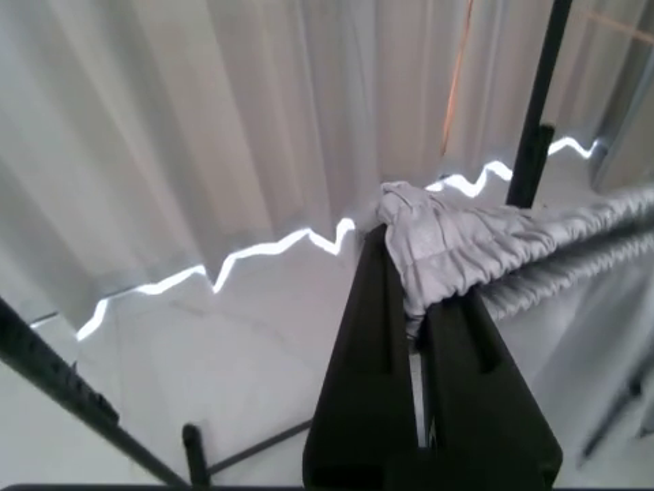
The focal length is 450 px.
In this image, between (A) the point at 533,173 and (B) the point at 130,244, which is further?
(B) the point at 130,244

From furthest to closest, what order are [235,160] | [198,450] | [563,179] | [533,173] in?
[563,179] → [235,160] → [198,450] → [533,173]

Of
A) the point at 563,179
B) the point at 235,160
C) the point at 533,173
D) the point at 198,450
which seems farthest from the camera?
the point at 563,179

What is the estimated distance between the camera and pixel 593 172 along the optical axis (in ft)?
5.45

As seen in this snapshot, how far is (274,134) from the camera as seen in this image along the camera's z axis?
4.108ft

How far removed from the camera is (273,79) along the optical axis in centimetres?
114.2

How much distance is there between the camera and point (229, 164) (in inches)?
49.98

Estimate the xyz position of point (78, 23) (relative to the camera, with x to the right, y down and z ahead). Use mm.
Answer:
(-494, -443, 924)

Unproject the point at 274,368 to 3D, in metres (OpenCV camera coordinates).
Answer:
(-0.141, 0.338, 1.231)

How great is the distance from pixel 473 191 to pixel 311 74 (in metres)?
0.81

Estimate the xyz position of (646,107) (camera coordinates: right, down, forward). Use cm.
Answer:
(106.0, -46.1, 137.8)

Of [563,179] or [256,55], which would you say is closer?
[256,55]

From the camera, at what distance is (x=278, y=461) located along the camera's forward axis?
1.06m

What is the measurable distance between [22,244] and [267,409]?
2.437ft

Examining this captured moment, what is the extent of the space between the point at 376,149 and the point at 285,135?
0.920ft

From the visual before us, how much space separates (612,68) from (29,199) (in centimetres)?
184.8

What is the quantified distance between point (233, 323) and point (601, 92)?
1537 mm

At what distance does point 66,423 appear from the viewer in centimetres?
118.4

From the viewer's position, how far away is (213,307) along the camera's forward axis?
4.597 ft

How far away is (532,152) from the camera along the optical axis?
0.65m

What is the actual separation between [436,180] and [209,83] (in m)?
0.85

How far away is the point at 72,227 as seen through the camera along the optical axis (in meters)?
1.22

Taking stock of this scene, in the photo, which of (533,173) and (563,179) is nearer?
(533,173)
